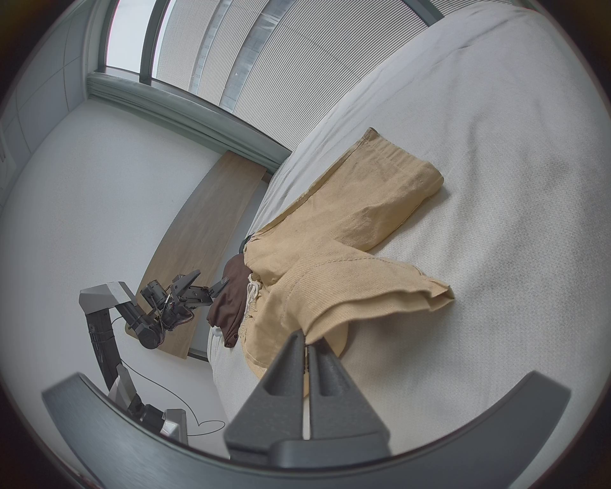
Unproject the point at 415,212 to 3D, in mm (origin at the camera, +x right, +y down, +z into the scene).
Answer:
(110, -33, 143)

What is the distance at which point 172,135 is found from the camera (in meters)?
1.042

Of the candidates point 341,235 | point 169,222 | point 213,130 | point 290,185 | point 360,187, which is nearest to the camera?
point 341,235

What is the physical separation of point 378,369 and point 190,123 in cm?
171.7

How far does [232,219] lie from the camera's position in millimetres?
1094

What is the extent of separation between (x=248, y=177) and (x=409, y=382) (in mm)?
1464

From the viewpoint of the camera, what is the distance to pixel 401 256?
0.141 meters

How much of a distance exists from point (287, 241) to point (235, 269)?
0.344 m

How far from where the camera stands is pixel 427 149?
0.152 m

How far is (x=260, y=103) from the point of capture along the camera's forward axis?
92.8 cm

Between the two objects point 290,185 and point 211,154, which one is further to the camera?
point 211,154

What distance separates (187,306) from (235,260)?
31.2 centimetres

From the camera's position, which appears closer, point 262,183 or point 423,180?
point 423,180

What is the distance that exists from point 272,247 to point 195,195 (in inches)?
40.32

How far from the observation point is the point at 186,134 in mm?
1091

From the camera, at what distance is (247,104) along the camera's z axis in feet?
3.096

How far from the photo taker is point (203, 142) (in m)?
1.168

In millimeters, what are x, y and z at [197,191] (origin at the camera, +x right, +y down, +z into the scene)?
(-768, -384, 1019)

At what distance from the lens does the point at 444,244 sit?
0.109 metres

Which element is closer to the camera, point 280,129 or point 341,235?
point 341,235

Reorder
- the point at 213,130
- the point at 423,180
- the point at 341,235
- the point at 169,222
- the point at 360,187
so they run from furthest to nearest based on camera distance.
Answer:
the point at 213,130
the point at 169,222
the point at 360,187
the point at 341,235
the point at 423,180

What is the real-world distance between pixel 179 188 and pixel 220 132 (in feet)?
1.807

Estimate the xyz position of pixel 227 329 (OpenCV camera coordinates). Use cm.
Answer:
(-24.0, 25.9, 44.9)
